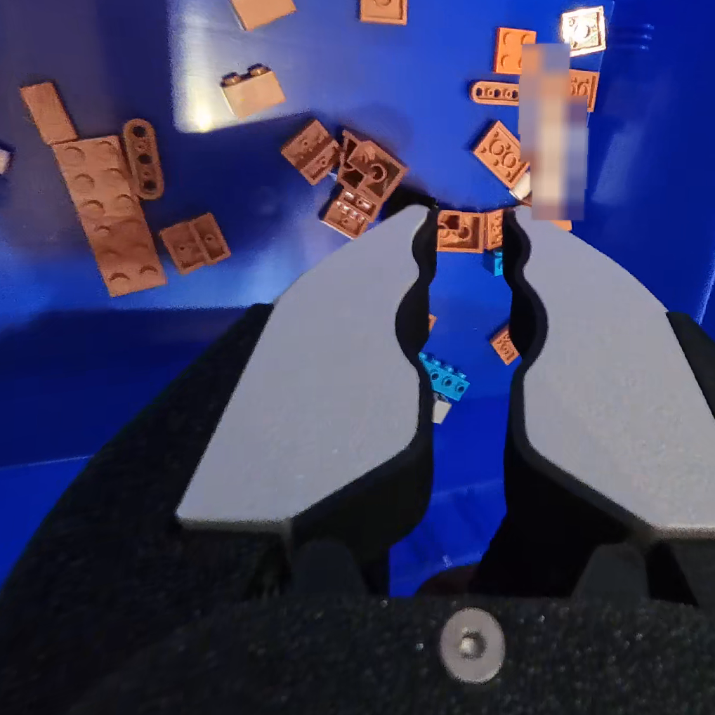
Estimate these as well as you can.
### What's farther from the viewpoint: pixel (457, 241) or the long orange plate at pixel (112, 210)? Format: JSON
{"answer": "pixel (457, 241)"}

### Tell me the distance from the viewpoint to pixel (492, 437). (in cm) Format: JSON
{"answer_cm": 24.7}

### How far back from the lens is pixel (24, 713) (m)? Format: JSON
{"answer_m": 0.062}

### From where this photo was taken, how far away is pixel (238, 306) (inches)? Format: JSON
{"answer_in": 8.3}

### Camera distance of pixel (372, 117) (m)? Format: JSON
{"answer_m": 0.190}

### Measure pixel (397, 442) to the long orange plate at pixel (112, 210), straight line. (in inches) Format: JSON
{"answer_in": 5.6}

